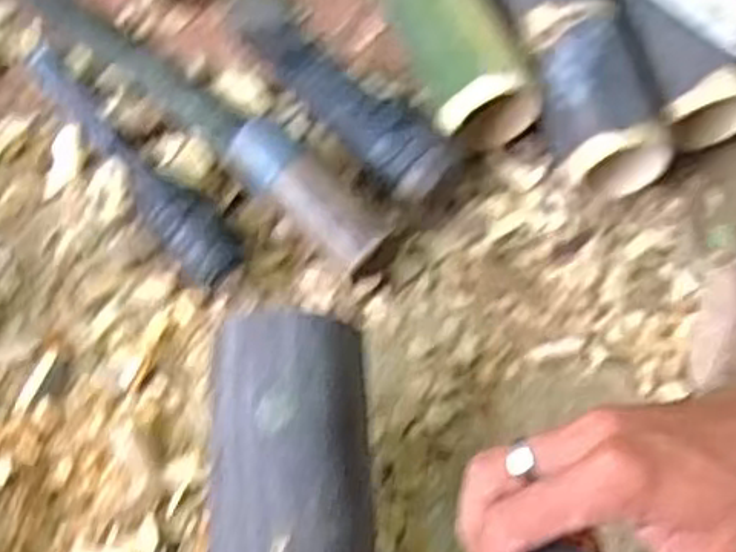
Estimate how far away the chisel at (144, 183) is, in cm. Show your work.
Edges: (32, 46), (230, 278)
True size ≈ 17.6 cm
Apparent size = √((230 − 32)² + (278 − 46)²) = 305 px
Focal length ≈ 970 px
Distance from the camera = focal length × true size / apparent size = 970 × 17.6 / 305 = 56.0 cm
